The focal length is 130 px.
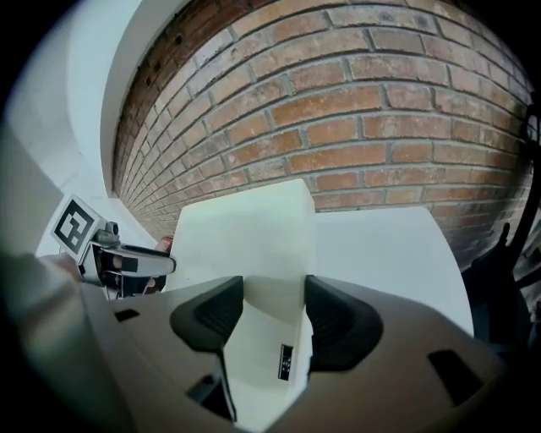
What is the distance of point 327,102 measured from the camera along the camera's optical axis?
191mm

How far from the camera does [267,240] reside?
116mm

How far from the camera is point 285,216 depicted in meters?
0.12

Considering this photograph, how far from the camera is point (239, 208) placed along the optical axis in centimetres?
13.3

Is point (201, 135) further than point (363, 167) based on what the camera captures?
Yes

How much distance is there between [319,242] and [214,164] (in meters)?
0.39

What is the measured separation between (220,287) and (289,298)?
0.06 m

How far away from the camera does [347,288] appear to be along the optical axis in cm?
7.3

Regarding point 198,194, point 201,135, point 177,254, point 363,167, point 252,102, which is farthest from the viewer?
point 198,194

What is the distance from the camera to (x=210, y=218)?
0.15m

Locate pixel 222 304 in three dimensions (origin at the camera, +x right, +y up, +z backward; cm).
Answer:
(-3.5, -6.4, -7.7)

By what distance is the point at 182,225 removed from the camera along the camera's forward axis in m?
0.18

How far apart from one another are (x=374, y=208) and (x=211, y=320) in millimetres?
417

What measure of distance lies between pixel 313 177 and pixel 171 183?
638mm

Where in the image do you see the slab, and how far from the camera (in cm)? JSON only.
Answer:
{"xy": [248, 227], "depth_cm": 12.4}

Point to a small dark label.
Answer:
[286,362]

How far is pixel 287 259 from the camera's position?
107mm

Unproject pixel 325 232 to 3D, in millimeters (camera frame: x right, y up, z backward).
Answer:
(141, -47, -321)

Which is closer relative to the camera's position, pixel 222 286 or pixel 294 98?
pixel 222 286
